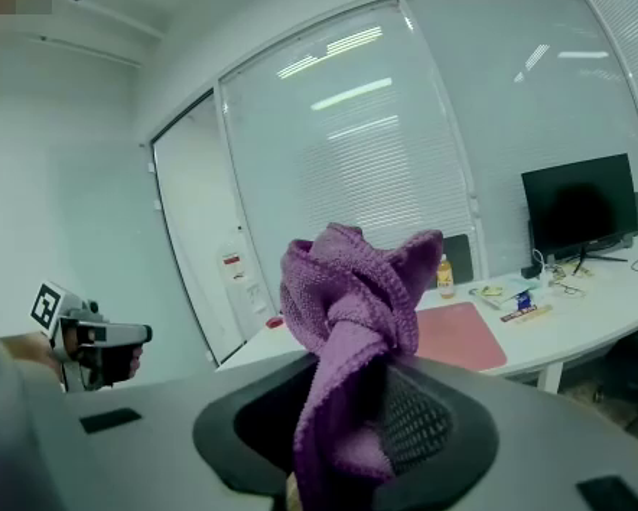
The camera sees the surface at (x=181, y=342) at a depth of 165 cm.
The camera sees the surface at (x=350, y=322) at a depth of 9 cm.
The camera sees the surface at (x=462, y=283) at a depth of 89 cm.
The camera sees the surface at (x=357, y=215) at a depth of 105 cm.
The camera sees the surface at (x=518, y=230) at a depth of 75 cm.
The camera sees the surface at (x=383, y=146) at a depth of 93 cm.
